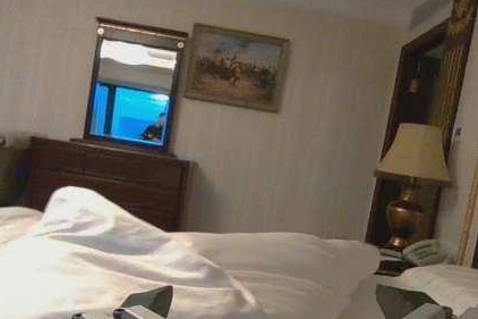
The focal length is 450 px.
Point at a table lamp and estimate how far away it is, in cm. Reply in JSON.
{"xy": [414, 158], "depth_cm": 242.0}
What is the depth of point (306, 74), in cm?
375.5
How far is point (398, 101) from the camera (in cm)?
367.9
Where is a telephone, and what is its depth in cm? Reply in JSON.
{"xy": [424, 253], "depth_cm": 224.0}
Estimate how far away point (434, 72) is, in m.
3.429
